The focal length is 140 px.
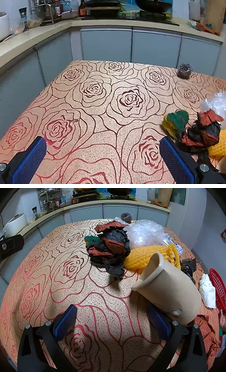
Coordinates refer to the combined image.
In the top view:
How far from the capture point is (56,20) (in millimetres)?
1000

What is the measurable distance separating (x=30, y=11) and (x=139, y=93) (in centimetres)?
115.2

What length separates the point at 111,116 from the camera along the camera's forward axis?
0.916 ft

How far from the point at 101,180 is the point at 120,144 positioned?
0.071m

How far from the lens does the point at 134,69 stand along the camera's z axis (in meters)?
0.455

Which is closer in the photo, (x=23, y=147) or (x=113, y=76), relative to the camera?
(x=23, y=147)

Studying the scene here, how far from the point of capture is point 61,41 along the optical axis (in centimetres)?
81.4

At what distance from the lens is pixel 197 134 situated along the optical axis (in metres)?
0.182

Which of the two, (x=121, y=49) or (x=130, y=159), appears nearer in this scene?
(x=130, y=159)

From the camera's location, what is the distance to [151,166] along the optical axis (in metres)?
0.189

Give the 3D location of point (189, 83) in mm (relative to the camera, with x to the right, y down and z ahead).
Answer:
(244, -30, 400)

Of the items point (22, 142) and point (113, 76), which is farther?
point (113, 76)

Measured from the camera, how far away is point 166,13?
4.036 feet

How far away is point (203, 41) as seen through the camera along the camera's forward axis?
854mm

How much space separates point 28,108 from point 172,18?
152.9 centimetres

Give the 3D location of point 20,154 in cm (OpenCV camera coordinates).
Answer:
(-6.2, 4.2, 7.2)

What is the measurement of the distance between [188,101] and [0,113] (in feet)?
1.875
